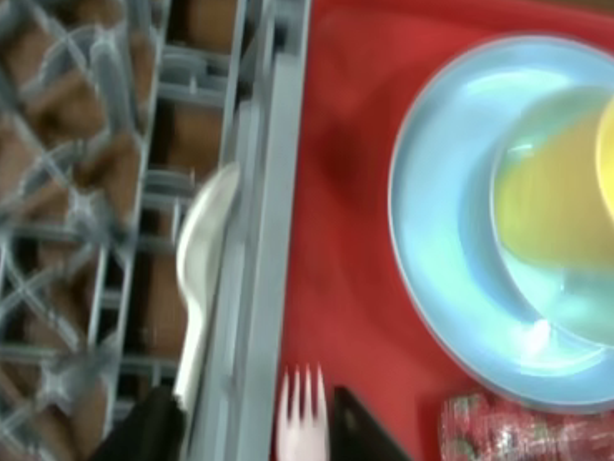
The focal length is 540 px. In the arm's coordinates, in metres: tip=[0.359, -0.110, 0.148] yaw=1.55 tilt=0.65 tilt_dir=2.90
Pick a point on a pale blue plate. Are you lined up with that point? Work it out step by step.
Pale blue plate: at (563, 373)
Where the gripper would land, going straight down: (204, 363)
Offset right in the picture ≈ 0.182 m
Offset up in the picture ≈ -0.010 m
Picture right, in the arm's axes = (cos(yaw), sin(yaw)) = (cos(1.55), sin(1.55)) = (0.021, 1.000)
Picture up, in the arm's axes = (-sin(yaw), cos(yaw)) = (-1.000, 0.021)
Move = offset right × picture right + offset up × picture up = 0.182 × (0.021, 1.000) + (-0.010) × (-1.000, 0.021) = (0.014, 0.182) m
Target = tip + move = (0.359, -0.110) + (0.014, 0.182) = (0.373, 0.072) m
Distance to move = √(0.014² + 0.182²) = 0.183 m
Lined up (within 0.02 m)? 0.183 ≥ 0.02, so no
